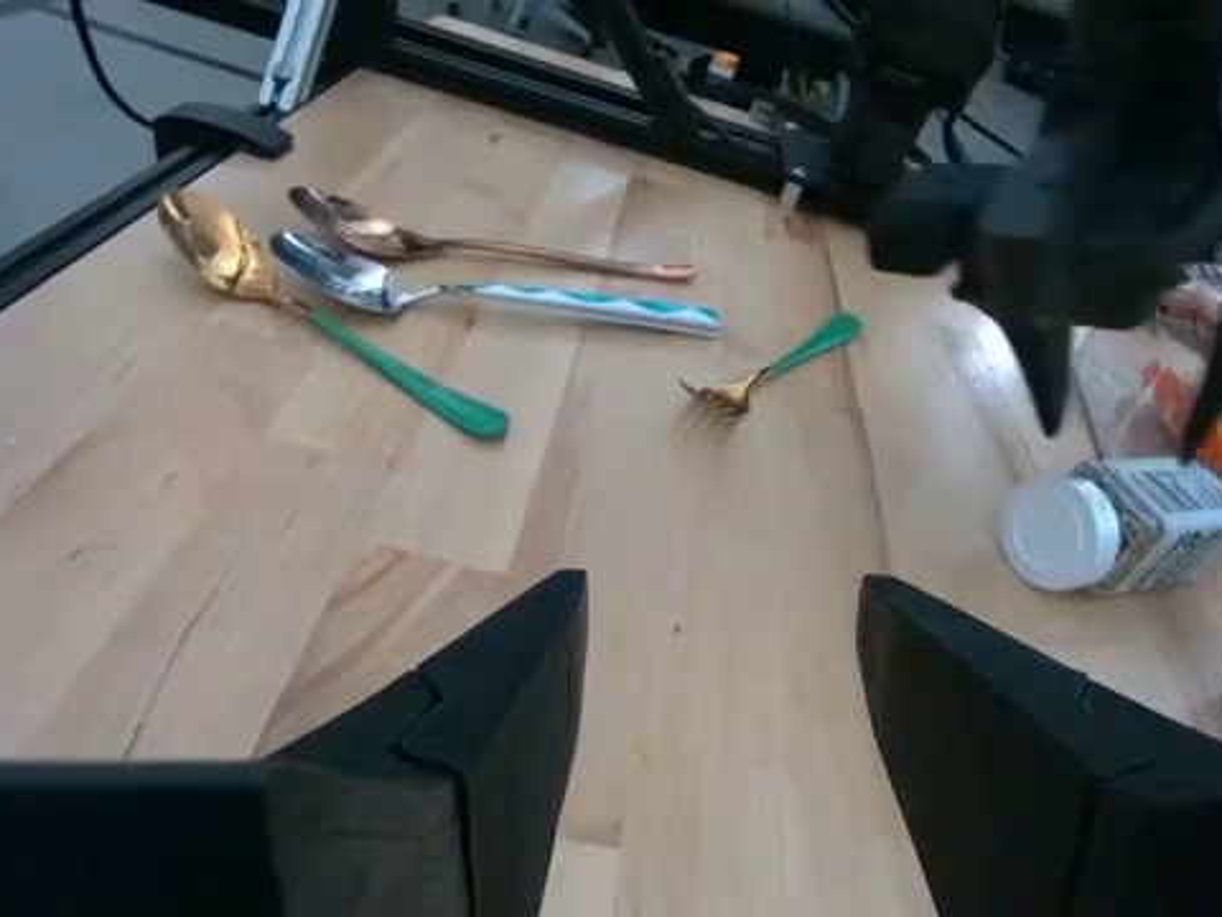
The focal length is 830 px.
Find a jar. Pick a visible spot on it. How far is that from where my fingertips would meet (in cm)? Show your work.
Where the fingertips would meet: pixel (738, 600), depth ≈ 10.9 cm
Jar: pixel (1121, 528), depth ≈ 28.8 cm
Forward = object depth − fingertip depth = 28.8 − 10.9 = 17.9 cm
Right of the fingertips ≈ 15.2 cm
Down from the fingertips ≈ 0.6 cm
Straight-line distance = √(forward² + right² + down²) = √(17.9² + 15.2² + 0.6²) = 23.5 cm
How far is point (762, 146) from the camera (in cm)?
53.3
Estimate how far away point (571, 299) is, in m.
0.35
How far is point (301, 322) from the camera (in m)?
0.30
